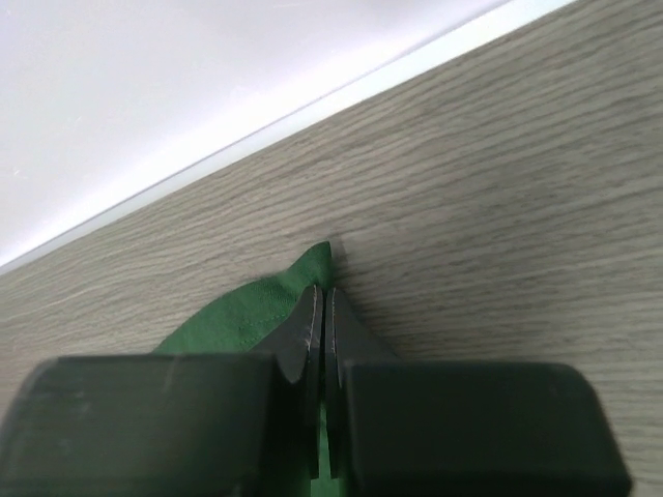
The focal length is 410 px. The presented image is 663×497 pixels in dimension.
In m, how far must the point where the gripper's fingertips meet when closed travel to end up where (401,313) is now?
0.029

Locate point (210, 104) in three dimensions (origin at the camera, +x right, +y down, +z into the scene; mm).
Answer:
(-52, -61, 172)

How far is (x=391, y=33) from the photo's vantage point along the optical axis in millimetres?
139

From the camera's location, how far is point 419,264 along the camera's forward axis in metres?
0.134

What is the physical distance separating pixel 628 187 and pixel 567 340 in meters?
0.042

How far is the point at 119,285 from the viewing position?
247 mm

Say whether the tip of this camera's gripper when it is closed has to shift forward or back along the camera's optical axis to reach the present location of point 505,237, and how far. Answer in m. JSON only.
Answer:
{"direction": "back", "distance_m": 0.031}

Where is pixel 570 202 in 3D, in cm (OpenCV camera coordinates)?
(6.4, -1.2, 10.9)

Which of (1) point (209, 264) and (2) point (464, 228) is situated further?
(1) point (209, 264)

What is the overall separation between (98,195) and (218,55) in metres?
0.159

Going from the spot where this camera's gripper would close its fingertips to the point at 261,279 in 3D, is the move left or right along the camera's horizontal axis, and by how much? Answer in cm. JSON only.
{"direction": "left", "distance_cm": 2.8}

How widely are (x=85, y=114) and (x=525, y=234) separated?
6.87 inches

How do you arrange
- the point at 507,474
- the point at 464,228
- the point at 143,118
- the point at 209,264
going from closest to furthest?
the point at 507,474, the point at 464,228, the point at 143,118, the point at 209,264

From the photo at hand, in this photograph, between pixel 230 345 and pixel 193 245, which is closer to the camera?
pixel 230 345

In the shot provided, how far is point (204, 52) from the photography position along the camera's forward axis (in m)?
0.139

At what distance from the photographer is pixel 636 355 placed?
10.0 cm

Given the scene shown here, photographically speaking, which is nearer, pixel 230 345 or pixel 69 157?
pixel 230 345

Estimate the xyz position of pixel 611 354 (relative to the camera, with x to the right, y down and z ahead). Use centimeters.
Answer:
(7.1, 2.7, 10.3)

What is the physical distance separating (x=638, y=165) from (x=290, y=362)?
9.8 cm

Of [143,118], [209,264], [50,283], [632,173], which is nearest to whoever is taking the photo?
[632,173]

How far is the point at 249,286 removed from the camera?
17.5 cm

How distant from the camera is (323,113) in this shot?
160mm

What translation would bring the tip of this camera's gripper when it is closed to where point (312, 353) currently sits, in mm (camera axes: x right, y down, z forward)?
(-2, 4, -65)

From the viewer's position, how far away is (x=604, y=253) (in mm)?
104

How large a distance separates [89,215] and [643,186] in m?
0.297

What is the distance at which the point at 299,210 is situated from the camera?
164mm
